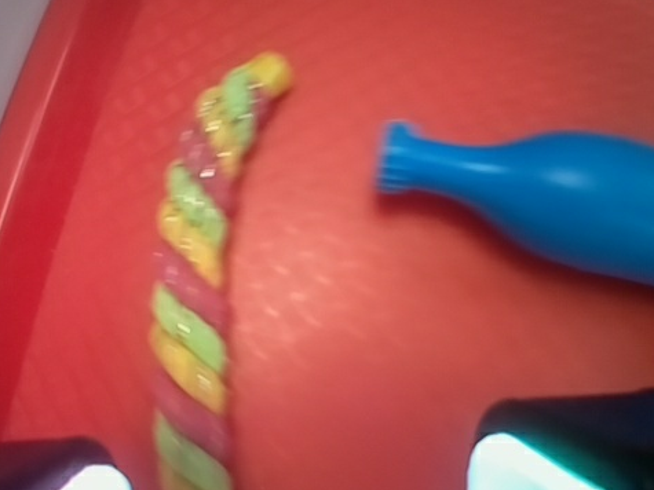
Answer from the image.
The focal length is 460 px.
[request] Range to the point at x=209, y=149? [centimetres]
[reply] Maybe 11.8 centimetres.
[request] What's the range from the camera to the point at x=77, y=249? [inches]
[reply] Its depth is about 5.0 inches.
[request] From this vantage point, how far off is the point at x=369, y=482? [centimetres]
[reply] About 11.5 centimetres.
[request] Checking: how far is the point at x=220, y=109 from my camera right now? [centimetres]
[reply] About 12.1 centimetres from the camera.
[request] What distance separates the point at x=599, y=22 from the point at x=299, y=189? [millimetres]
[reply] 109 millimetres
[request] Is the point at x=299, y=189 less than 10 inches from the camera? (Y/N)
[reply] Y
